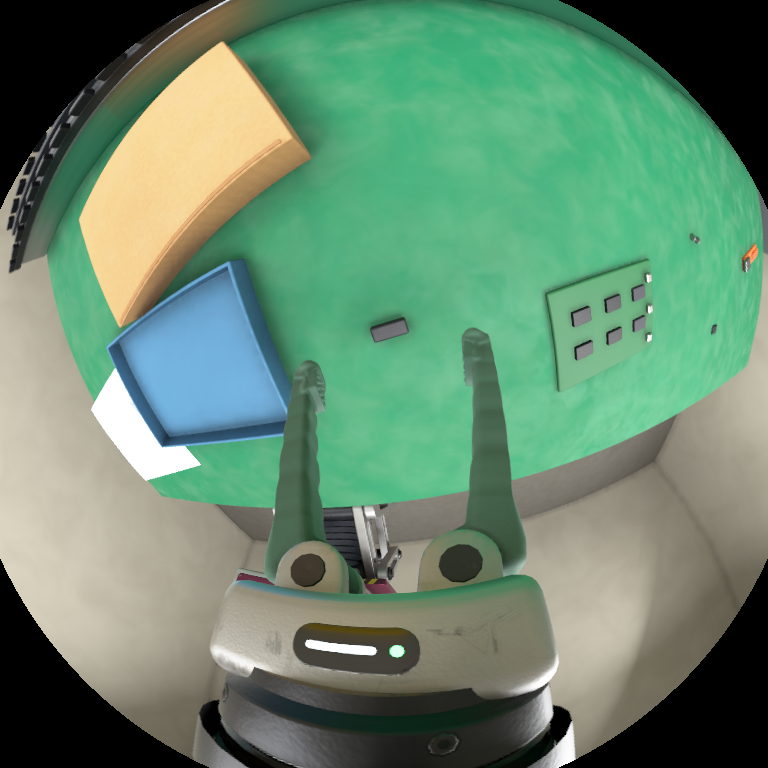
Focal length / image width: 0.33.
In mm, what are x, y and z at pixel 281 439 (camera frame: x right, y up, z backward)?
(-127, -69, -292)

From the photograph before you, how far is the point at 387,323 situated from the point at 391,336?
1.2 cm

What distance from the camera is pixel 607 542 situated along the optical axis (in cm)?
120.0

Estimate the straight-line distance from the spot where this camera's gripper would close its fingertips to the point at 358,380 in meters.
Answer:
0.083

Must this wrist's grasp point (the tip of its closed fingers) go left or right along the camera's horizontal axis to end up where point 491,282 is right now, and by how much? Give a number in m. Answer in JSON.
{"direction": "right", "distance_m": 0.090}

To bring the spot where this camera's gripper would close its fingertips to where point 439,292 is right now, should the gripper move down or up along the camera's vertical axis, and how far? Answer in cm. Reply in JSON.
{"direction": "up", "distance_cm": 6.1}

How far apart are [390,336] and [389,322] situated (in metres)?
0.012

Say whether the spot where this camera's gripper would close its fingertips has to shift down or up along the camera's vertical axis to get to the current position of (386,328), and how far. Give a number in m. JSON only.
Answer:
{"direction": "up", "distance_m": 0.030}

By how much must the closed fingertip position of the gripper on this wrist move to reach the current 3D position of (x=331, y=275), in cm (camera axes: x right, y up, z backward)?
(-4.9, 7.5, -2.7)

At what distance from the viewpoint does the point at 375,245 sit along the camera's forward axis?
187 mm

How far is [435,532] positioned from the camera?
5.861ft

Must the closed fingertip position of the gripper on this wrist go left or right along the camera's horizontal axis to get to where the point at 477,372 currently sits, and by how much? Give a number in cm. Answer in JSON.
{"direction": "right", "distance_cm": 4.0}

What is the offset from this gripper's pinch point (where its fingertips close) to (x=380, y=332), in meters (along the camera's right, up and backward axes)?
(-0.008, 0.027, -0.042)

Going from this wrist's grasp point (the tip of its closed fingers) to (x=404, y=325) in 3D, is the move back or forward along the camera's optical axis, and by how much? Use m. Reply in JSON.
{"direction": "forward", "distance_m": 0.039}

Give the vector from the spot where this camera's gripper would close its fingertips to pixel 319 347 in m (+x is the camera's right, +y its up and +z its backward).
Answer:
(-0.065, 0.017, -0.060)

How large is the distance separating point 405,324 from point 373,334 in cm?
2.9

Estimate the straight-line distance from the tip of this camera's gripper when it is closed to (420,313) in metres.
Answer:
0.067

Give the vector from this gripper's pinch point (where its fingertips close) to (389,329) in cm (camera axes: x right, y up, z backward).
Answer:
(0.0, 2.9, -4.1)

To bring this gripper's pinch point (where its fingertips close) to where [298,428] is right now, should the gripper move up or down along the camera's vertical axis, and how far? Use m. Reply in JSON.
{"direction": "down", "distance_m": 0.037}

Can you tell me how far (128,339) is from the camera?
0.721ft
